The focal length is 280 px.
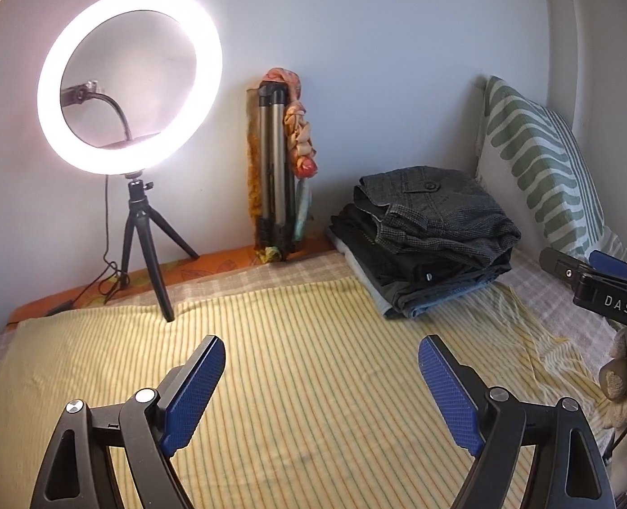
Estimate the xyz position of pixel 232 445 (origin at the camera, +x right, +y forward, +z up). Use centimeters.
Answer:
(-7.8, 20.9, -18.0)

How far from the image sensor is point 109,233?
39.7cm

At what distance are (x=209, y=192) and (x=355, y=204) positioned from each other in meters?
0.25

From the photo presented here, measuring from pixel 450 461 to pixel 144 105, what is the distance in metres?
0.56

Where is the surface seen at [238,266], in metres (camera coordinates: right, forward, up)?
(-0.130, 0.468, -0.020)

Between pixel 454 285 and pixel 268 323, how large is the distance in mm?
257

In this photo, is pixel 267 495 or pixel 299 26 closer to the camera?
pixel 267 495

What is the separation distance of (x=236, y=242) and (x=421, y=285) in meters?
0.34

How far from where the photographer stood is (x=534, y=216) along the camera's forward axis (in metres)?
0.51

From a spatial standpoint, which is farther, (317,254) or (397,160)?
(397,160)

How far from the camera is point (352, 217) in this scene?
47.2 centimetres

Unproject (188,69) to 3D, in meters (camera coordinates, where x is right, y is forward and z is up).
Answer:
(-0.176, 0.293, 0.259)

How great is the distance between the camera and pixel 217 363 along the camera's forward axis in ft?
0.33

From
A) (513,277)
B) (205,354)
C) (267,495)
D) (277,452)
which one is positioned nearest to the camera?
(205,354)

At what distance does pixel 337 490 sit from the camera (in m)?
0.17

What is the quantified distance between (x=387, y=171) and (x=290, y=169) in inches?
9.77

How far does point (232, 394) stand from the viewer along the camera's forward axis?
0.26m

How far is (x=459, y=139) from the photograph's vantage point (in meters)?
0.60

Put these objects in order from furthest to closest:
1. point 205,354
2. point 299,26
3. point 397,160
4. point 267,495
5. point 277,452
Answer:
point 397,160 > point 299,26 > point 277,452 > point 267,495 > point 205,354

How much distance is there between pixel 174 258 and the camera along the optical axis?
1.569 feet

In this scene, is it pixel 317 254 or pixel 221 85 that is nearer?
pixel 221 85

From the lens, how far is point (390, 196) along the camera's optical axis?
0.42m

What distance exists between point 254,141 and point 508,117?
1.966 feet
